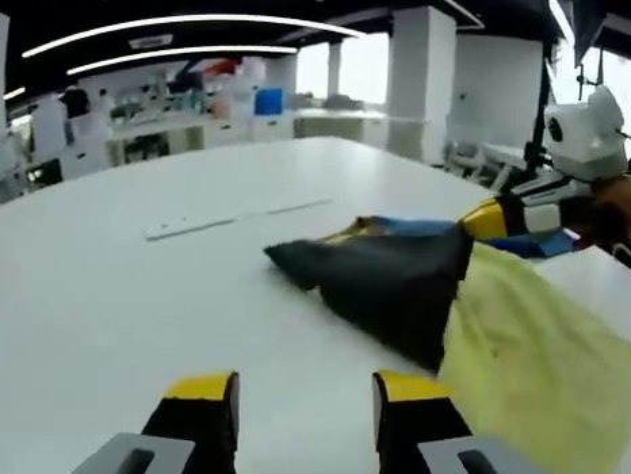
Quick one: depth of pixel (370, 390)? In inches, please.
6.8 in, roughly.
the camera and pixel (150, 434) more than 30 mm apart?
yes
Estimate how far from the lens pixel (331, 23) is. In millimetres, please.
I'd say 4684 mm.
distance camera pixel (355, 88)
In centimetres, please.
Somewhere near 512.0 cm.
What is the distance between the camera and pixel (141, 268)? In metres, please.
Depth: 0.283 m.
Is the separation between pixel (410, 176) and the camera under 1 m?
yes
